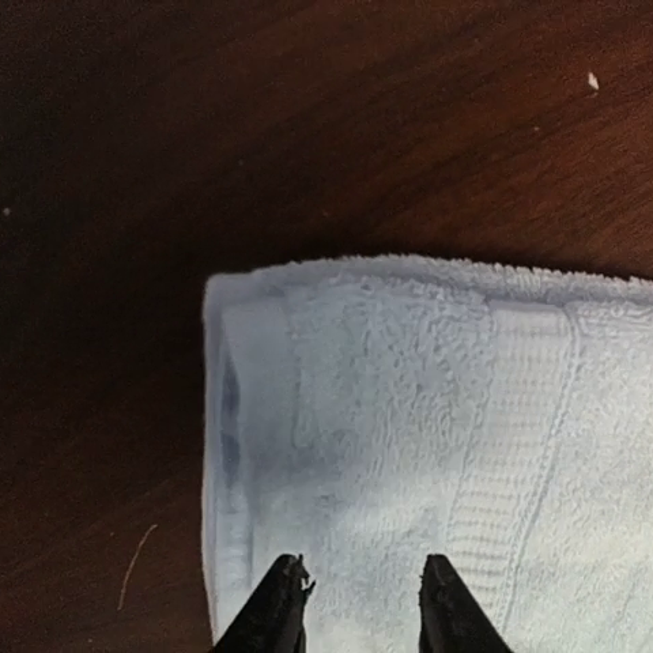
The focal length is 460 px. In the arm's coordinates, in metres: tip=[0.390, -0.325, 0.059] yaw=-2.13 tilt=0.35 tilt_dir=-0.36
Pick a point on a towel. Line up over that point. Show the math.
Towel: at (559, 431)
Where the gripper would land: (369, 508)
Offset right in the image: about 0.056 m
Offset up in the image: about 0.024 m
Image right, in the arm's axes = (cos(yaw), sin(yaw)) = (cos(-2.13), sin(-2.13)) = (-0.531, -0.848)
Image up, in the arm's axes = (-sin(yaw), cos(yaw)) = (0.848, -0.531)
Move = offset right * image right + offset up * image up = 0.056 * (-0.531, -0.848) + 0.024 * (0.848, -0.531) = (-0.009, -0.060) m
Target = tip + move = (0.390, -0.325) + (-0.009, -0.060) = (0.381, -0.385) m
Length of the move = sqrt((-0.009)^2 + (-0.060)^2) = 0.061 m
Lined up already (within 0.02 m)? 0.061 >= 0.02, so no
